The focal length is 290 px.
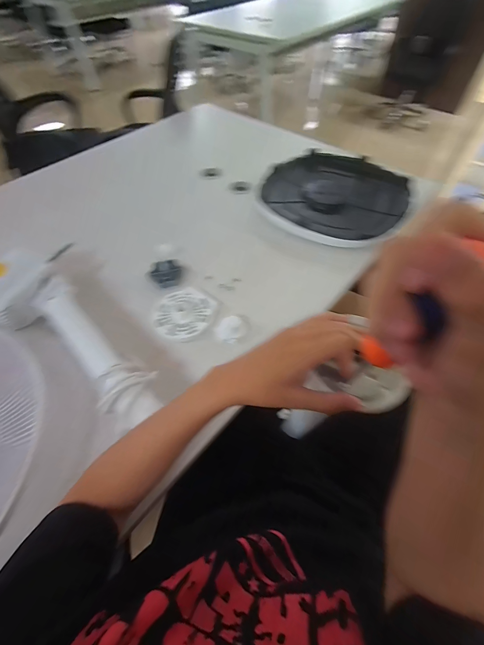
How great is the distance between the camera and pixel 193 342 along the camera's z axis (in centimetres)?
54.2

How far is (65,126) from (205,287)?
2.255 m

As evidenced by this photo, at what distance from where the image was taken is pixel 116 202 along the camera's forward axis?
70.1 centimetres

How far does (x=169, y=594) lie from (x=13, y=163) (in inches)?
86.64

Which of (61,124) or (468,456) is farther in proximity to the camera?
(61,124)

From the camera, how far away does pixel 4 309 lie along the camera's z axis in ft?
1.672

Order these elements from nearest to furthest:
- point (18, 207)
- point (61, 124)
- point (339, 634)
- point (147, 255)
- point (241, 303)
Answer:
point (339, 634) < point (241, 303) < point (147, 255) < point (18, 207) < point (61, 124)

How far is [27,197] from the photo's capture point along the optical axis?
38.08 inches

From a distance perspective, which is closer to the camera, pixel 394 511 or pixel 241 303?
pixel 394 511

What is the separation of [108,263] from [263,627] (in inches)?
27.86

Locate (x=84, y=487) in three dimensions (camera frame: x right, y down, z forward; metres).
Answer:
(-0.181, 0.190, 0.329)

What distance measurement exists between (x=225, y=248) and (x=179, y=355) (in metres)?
0.457

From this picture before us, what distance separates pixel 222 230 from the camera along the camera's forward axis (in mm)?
915

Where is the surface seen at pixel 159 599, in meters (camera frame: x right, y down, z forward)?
(-0.069, 0.232, 0.240)

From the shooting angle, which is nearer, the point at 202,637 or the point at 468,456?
the point at 468,456

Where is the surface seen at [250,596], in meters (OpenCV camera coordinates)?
(0.009, 0.276, 0.289)

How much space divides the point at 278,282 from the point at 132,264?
39.0cm

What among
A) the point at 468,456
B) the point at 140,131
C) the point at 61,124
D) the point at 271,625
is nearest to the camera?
the point at 468,456

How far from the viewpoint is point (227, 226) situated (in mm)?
925

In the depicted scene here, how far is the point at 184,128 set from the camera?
4.543ft

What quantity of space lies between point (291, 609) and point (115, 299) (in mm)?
673

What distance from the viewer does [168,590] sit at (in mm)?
248

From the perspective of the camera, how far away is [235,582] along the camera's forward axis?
11.71 inches
